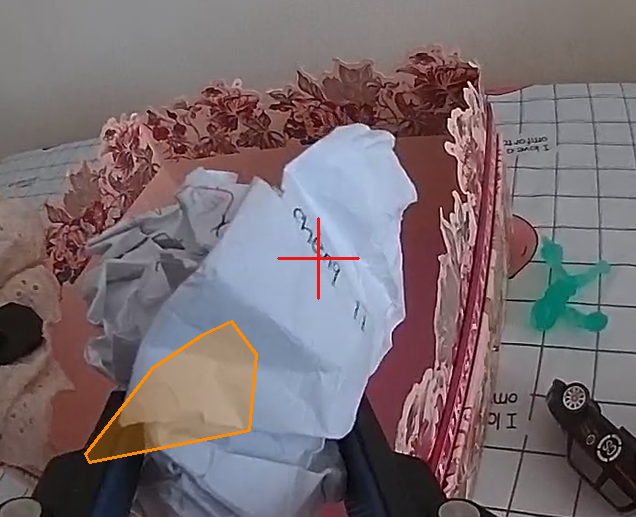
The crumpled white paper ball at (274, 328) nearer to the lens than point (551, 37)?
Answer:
yes
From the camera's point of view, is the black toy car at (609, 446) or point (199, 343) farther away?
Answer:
It would be the black toy car at (609, 446).
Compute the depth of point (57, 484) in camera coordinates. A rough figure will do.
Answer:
Maybe 8 centimeters.
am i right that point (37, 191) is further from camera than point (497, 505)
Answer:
yes
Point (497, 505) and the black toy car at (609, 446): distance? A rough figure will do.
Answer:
That's roughly 5 centimeters.
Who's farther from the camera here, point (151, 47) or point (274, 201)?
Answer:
Point (151, 47), it's more distant.
